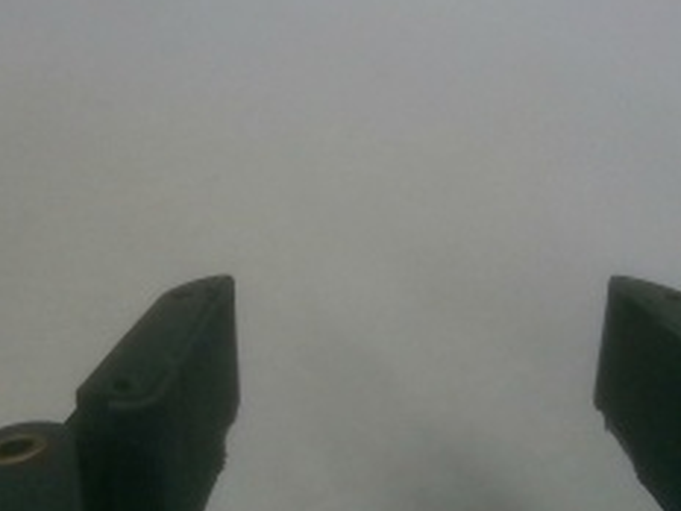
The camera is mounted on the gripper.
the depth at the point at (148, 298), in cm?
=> 18.1
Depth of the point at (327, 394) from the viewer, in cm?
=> 15.8
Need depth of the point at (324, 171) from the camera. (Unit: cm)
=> 21.1
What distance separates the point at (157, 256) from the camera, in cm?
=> 19.2
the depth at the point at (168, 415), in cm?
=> 6.7
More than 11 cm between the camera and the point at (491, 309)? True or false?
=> true
